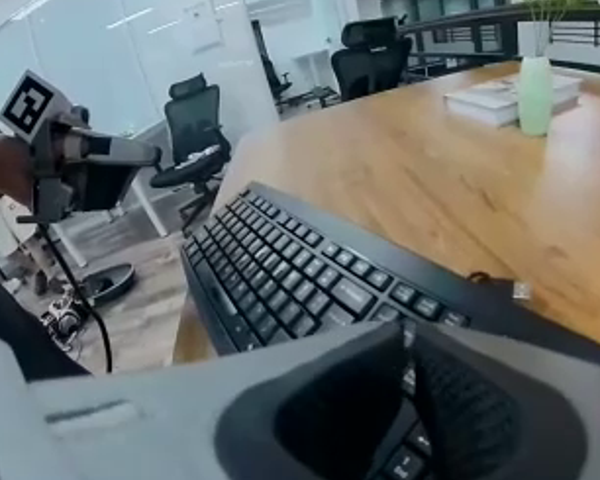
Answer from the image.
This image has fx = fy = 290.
Q1. Please report the distance between the lens and the keys at (289, 263). No need to be exact.
A1. 0.3 m

Q2. Based on this photo, what's the distance between point (320, 20) and the keys at (289, 263)? No need to be exact.
A2. 4.0 m

Q3. By how much does the camera's distance to point (430, 4) exceed its distance to point (461, 236)? No need to be exact.
A3. 3.9 m

Q4. What distance separates point (226, 89) from the camera? No need to be exact.
A4. 2.7 m

Q5. Estimate the camera's range to point (485, 198). No need to be exact.
A5. 0.3 m

Q6. In the actual world, point (226, 89) is how far from point (297, 290)? No need to be exact.
A6. 2.9 m

